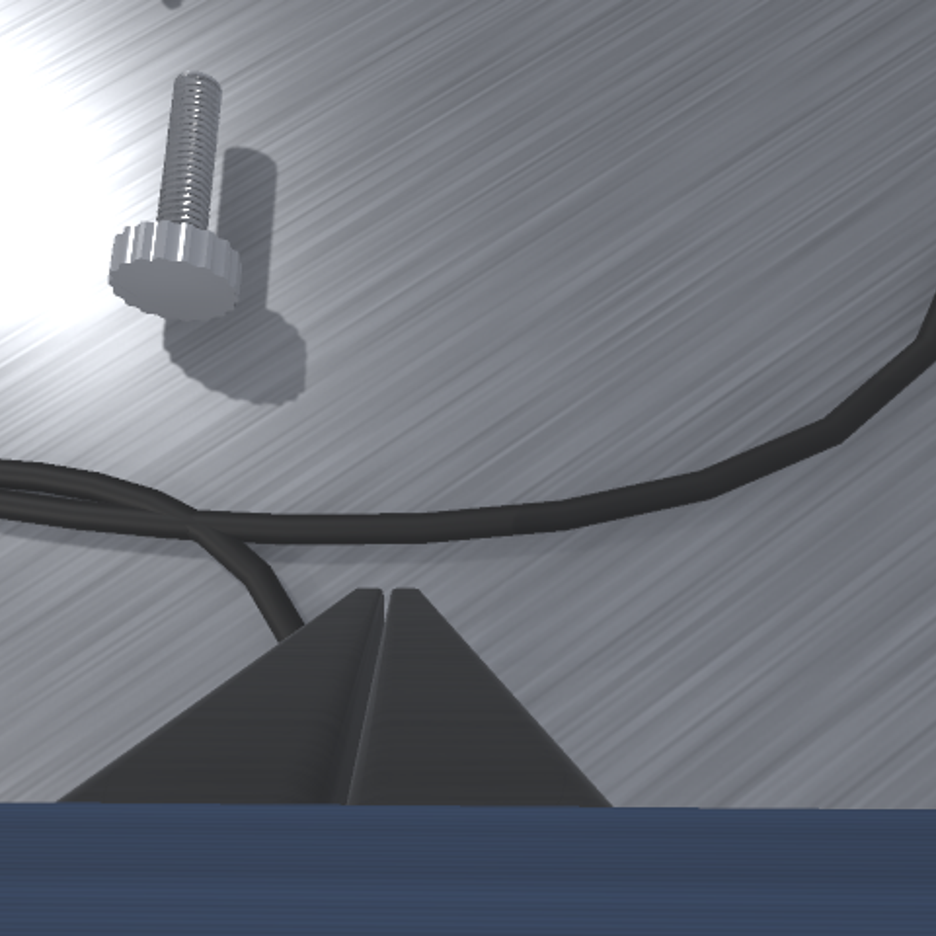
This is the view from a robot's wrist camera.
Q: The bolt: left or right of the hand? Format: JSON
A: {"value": "left"}
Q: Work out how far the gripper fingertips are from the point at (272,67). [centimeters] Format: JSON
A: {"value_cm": 13.4}
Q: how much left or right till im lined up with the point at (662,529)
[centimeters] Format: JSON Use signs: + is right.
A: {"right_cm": 4.8}
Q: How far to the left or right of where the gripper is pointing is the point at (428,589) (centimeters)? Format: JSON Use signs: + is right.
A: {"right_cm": 0.5}
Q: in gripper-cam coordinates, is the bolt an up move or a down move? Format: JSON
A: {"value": "up"}
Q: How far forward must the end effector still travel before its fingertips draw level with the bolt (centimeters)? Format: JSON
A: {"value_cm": 4.2}
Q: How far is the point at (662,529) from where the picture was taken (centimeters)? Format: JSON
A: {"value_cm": 16.3}
